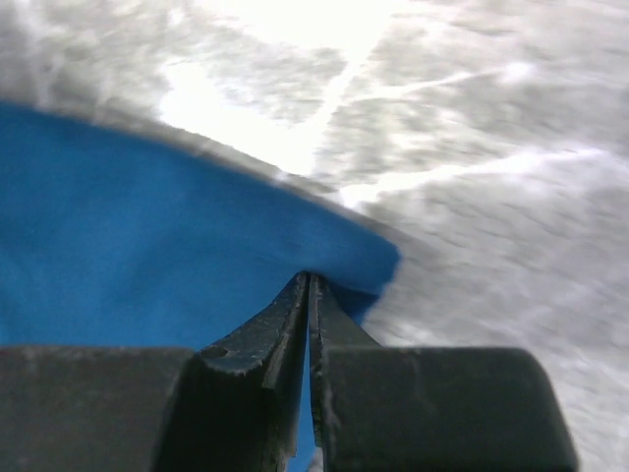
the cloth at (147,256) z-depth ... 17cm
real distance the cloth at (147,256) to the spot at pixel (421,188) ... 12cm
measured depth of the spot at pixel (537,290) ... 14cm
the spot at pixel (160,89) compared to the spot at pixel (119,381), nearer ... the spot at pixel (119,381)
